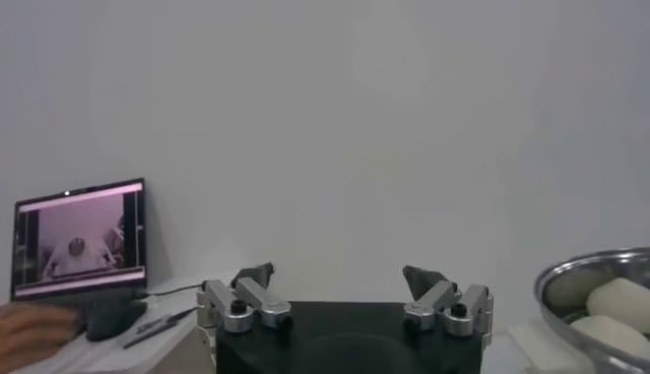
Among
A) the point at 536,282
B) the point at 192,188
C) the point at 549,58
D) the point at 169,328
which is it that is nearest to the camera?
the point at 536,282

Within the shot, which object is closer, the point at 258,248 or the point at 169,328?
the point at 169,328

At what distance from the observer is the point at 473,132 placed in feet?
2.219

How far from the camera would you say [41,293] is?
79.4cm

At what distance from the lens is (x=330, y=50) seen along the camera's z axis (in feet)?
2.370

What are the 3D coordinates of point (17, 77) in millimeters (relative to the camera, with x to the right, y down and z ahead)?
(-796, -297, 861)

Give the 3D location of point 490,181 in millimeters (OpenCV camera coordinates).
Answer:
(334, -22, 675)

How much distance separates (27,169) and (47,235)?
0.197 m

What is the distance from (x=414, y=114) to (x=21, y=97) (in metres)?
0.992

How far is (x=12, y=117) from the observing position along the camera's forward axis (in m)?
0.871

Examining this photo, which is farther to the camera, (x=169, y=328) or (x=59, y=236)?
(x=59, y=236)

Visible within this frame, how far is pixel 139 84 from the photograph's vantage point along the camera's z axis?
2.640ft

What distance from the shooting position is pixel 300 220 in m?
0.747

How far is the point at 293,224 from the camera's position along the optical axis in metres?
0.751

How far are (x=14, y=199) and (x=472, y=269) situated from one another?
115.5 cm

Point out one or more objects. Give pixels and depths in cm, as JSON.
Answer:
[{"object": "lit monitor", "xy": [80, 238], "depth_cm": 80.2}]

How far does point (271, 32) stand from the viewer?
2.443ft

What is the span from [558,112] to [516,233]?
0.248 metres
